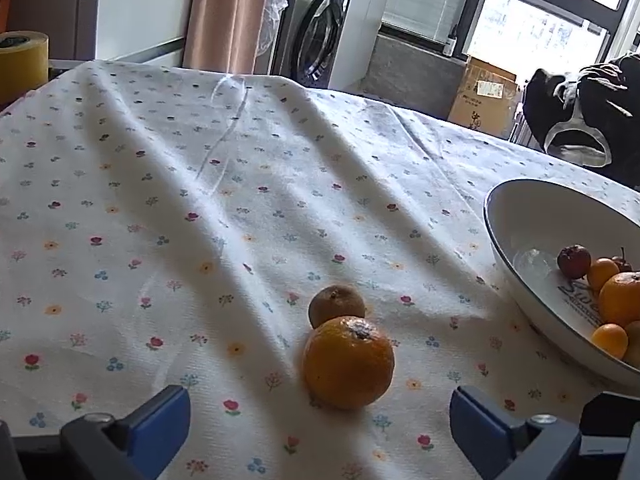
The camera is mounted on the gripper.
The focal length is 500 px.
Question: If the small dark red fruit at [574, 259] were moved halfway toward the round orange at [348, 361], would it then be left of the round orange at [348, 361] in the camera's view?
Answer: no

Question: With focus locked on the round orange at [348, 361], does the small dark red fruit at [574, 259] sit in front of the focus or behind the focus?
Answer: behind the focus

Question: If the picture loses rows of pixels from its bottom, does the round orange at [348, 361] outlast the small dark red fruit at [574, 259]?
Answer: no

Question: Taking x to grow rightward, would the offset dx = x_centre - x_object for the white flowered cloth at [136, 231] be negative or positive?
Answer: positive

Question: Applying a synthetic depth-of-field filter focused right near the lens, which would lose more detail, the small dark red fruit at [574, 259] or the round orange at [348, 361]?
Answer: the small dark red fruit

